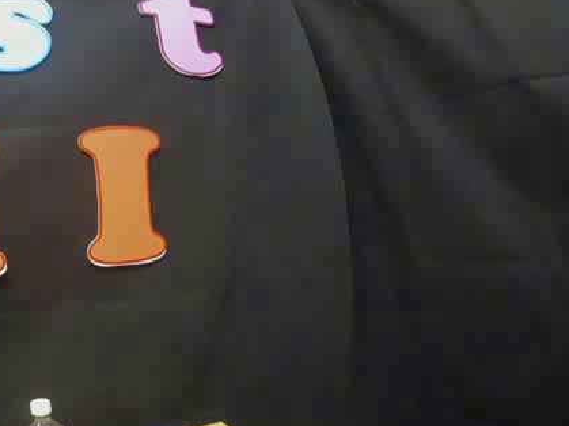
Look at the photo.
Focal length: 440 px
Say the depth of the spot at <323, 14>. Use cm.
approximately 103.6 cm

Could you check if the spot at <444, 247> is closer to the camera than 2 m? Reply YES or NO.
YES

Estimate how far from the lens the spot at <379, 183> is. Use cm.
approximately 97.1 cm

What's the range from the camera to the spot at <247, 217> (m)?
approximately 0.916 m

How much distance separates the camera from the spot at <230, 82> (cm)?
approximately 96.1 cm

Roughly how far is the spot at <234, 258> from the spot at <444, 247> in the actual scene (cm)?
approximately 44.0 cm

